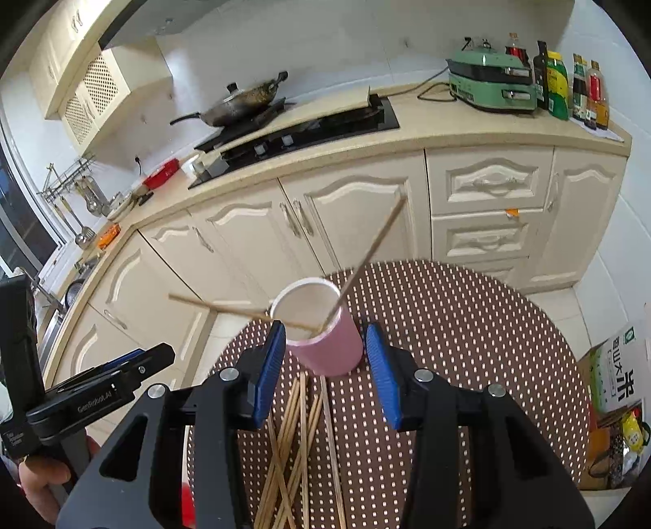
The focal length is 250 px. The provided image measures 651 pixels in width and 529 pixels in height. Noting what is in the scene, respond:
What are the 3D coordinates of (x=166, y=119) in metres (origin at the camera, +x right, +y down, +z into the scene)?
(-0.890, -0.821, 1.029)

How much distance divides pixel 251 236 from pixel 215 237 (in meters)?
0.159

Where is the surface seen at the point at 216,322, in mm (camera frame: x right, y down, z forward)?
(-642, 338, 1373)

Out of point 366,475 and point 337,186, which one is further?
point 337,186

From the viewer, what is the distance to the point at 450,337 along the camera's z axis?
276 millimetres

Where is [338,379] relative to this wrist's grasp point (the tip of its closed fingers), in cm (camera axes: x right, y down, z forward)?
(1.6, 10.5, 16.1)

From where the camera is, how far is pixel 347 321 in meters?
0.245

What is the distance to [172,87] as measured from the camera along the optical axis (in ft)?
2.888

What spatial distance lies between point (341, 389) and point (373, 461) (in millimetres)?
101

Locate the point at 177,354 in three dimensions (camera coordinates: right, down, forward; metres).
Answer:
(-0.755, 0.456, 1.070)

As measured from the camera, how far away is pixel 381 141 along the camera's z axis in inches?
20.66

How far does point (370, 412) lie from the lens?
248 millimetres

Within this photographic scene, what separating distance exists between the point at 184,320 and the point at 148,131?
115.3 centimetres

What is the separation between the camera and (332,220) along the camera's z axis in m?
0.739

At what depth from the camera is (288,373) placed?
31.6 cm

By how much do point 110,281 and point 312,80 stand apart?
1207mm

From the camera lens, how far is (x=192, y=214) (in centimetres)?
80.0

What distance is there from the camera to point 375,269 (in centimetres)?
39.0

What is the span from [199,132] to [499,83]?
1354mm

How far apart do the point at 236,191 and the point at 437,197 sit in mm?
579

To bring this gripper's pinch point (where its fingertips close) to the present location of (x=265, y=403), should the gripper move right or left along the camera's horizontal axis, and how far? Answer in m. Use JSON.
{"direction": "left", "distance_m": 0.021}

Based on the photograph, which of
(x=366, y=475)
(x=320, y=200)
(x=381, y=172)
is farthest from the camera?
(x=320, y=200)

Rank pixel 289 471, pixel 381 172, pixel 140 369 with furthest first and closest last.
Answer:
pixel 381 172, pixel 289 471, pixel 140 369

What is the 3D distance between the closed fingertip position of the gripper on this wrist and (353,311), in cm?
22.8

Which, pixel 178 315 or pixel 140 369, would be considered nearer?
pixel 140 369

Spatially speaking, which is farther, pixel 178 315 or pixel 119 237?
pixel 178 315

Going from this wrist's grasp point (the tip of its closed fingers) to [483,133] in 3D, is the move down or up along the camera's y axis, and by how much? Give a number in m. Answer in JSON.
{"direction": "up", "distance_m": 0.345}
